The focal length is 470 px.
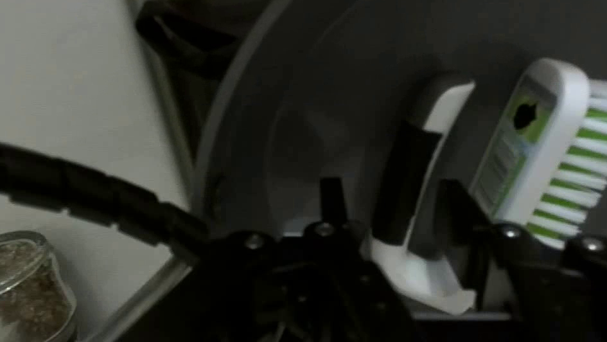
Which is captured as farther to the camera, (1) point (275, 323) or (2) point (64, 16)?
(2) point (64, 16)

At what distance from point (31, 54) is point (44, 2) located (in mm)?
20

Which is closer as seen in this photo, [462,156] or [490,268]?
[490,268]

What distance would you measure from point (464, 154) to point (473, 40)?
48mm

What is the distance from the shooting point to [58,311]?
0.664ft

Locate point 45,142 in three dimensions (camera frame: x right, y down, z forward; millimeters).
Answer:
(-106, -12, 194)

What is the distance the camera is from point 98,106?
19.3 centimetres

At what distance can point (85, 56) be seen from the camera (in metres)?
0.18

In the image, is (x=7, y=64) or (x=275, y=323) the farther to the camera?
(x=7, y=64)

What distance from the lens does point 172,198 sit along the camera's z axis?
0.22 metres

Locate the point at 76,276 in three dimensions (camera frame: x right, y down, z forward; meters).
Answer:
(-0.107, 0.049, 0.224)

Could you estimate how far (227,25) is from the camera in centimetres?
19.3

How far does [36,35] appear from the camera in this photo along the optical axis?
0.18 meters

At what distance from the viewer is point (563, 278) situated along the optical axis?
0.11 meters

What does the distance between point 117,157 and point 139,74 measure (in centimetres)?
3.8

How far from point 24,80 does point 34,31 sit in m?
0.02

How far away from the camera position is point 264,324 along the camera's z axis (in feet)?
0.39
